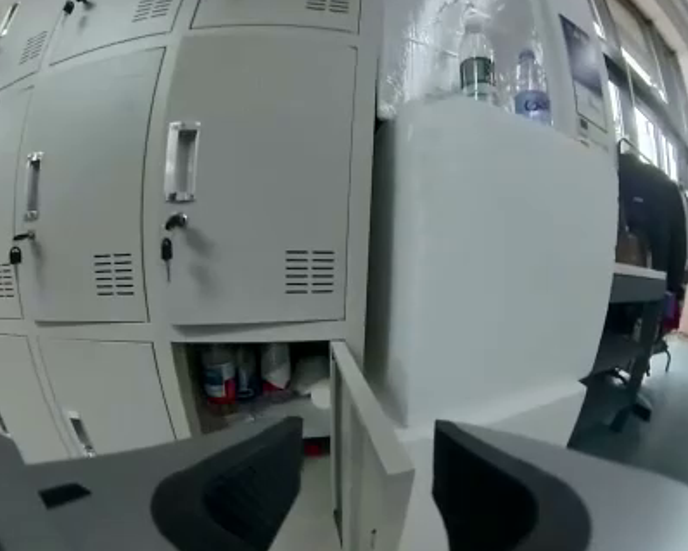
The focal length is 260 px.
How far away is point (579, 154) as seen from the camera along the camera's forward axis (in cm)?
34.6

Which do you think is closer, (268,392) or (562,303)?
(562,303)

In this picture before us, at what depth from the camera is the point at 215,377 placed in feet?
1.51

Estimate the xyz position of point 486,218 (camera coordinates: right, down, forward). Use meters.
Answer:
(0.196, -0.082, 0.329)

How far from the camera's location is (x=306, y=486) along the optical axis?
21.59 inches

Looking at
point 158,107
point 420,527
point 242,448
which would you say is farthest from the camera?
point 420,527

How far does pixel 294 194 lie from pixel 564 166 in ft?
1.45

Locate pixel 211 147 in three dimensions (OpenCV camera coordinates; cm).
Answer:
(-17.6, -17.1, 31.6)

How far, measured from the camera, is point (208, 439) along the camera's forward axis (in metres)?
0.07

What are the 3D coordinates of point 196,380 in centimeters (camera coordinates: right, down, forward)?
(-28.1, 19.3, 43.6)

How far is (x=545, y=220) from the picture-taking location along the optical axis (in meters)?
0.35

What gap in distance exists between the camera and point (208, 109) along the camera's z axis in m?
0.31

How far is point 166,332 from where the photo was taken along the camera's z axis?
340 millimetres

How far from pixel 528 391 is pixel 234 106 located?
0.67 metres

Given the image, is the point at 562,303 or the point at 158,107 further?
the point at 562,303

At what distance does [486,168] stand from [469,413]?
1.252 feet

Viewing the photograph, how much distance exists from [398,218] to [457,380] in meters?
0.26

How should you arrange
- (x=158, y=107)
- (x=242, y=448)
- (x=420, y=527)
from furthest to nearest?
1. (x=420, y=527)
2. (x=158, y=107)
3. (x=242, y=448)

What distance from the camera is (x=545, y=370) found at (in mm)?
394

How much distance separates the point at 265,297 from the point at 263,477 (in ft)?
0.97

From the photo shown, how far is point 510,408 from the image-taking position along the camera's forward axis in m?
0.37

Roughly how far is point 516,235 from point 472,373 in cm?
22.3

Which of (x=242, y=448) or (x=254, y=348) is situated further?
(x=254, y=348)
